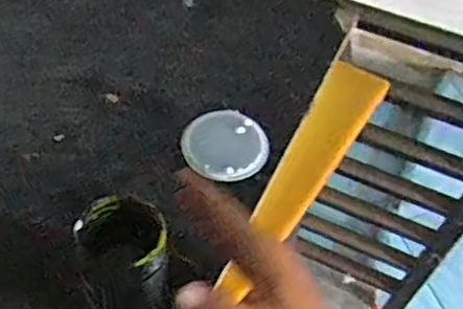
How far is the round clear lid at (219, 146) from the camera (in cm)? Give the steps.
Opposite edges: (179, 146), (269, 146)
Physical span: about 7.8 cm
Span in the image = 269 - 179 = 90 px
Focal length: about 650 px
Distance from the camera = focal length * physical span / span in the image = 650 * 7.8 / 90 = 56.3 cm
